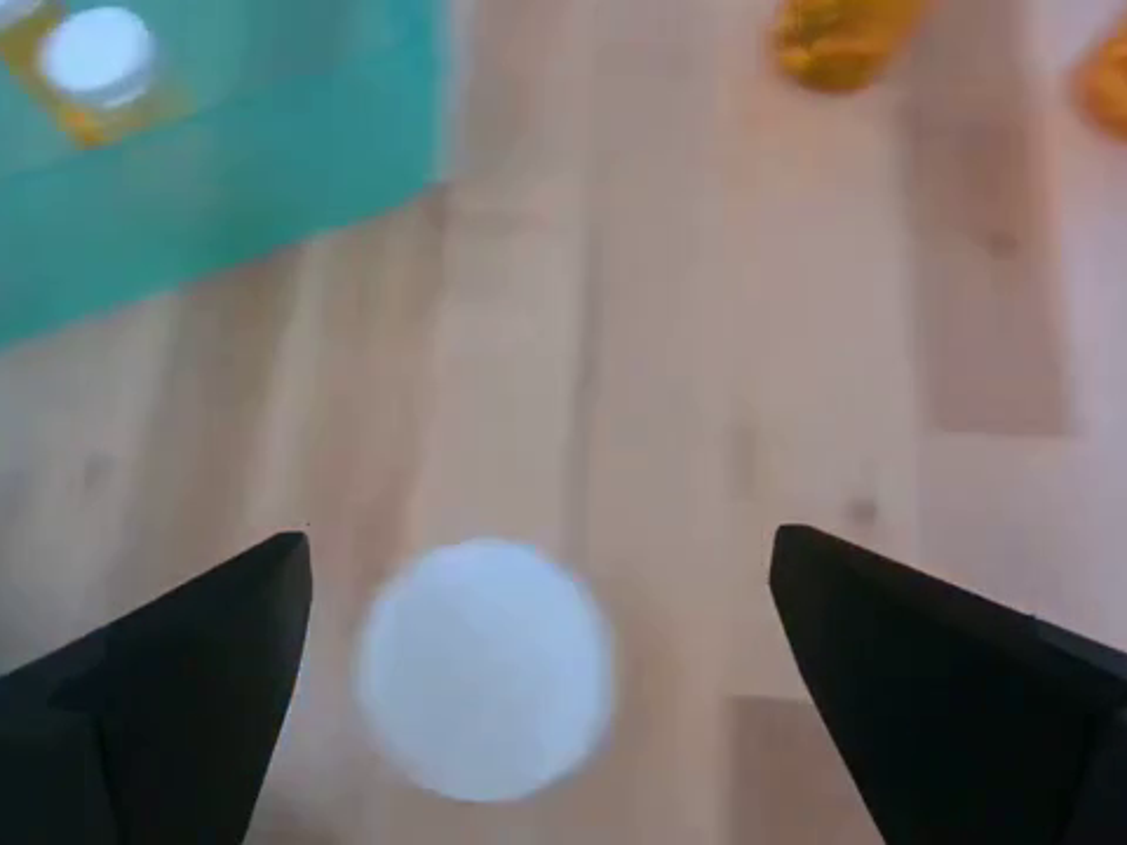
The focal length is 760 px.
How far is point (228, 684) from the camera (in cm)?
8.0
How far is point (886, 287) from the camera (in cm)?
22.0
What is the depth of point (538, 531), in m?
0.21
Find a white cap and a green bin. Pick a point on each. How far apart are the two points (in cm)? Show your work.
White cap: pixel (484, 670), depth ~ 13.5 cm
Green bin: pixel (62, 235), depth ~ 19.8 cm
Gap across the image ~ 14.4 cm
Depth gap = 19.8 - 13.5 = 6.3 cm
Total distance = sqrt(gap across the image**2 + depth gap**2) = sqrt(14.4**2 + 6.3**2) = 15.7 cm
